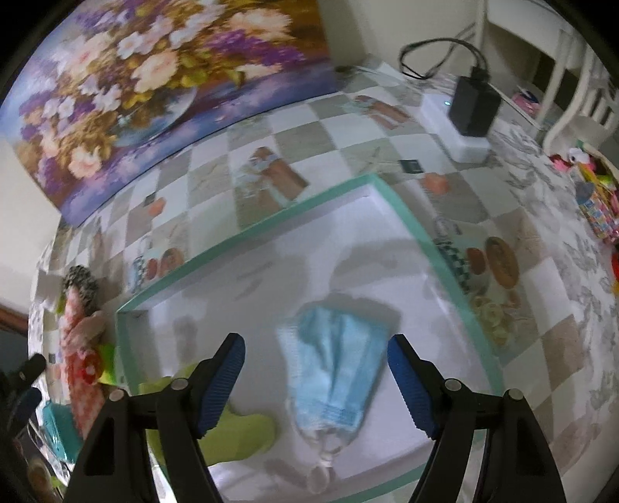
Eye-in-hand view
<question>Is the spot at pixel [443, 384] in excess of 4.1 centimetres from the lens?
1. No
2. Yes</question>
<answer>2</answer>
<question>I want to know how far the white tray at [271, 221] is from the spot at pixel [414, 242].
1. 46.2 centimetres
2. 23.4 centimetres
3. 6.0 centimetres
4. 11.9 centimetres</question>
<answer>4</answer>
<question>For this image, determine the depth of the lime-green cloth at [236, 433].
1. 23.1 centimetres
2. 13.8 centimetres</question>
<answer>2</answer>
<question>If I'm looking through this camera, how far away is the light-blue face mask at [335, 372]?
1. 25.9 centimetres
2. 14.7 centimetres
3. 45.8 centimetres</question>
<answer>2</answer>
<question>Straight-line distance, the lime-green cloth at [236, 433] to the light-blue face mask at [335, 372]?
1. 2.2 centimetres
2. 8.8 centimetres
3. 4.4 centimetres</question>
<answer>2</answer>
